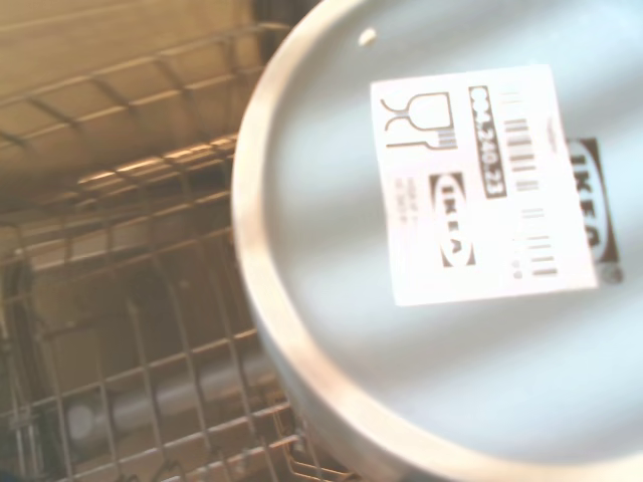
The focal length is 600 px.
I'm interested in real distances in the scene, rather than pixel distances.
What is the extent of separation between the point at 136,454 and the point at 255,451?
0.282 feet

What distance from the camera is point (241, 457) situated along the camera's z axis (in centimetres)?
44.8

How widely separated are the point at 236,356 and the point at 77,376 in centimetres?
11.5

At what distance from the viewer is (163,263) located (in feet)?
1.511

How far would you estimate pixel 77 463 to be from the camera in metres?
0.435

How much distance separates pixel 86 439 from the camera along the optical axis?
0.439 meters

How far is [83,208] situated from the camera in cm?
45.6

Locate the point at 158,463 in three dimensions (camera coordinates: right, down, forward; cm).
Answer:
(-12.5, 16.0, 44.3)

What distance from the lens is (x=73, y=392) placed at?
1.448ft

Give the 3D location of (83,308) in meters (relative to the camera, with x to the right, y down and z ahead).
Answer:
(-0.183, 0.048, 0.451)

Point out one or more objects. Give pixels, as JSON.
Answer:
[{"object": "wire rack", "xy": [122, 331]}]

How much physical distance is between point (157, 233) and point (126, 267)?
0.113ft

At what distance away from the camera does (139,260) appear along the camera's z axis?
1.506ft

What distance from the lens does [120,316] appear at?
45.4cm
